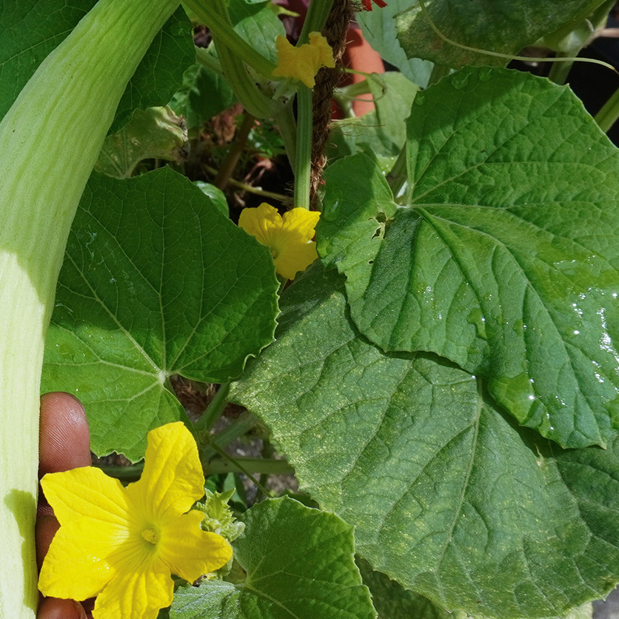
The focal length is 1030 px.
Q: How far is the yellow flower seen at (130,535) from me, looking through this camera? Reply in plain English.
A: The yellow flower seen at (130,535) has a depth from the camera of 0.385 metres.
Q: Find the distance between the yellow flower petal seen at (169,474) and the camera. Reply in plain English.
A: Seen from the camera, the yellow flower petal seen at (169,474) lies at a depth of 0.366 metres.
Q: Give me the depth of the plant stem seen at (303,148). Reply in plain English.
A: The plant stem seen at (303,148) lies at roughly 0.497 metres from the camera.
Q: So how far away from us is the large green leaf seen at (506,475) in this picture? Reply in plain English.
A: The distance from the camera to the large green leaf seen at (506,475) is 0.430 metres.
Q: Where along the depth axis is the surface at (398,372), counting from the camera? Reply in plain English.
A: The camera is separated from the surface at (398,372) by 0.441 metres.
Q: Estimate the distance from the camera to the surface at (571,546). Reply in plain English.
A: The camera is separated from the surface at (571,546) by 0.425 metres.
